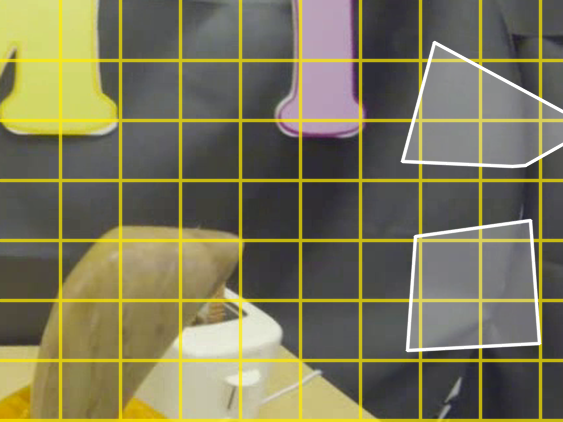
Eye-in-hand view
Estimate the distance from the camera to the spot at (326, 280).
27.4 inches

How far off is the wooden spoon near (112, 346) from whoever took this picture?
3.0 inches

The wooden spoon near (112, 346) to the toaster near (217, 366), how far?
12.1 inches

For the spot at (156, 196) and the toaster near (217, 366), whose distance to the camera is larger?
the spot at (156, 196)

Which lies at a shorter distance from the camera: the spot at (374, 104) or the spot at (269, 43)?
the spot at (269, 43)

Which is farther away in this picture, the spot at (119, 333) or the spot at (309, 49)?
the spot at (309, 49)

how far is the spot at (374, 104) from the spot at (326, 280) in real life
12.2 inches

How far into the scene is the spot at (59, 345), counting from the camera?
2.8 inches

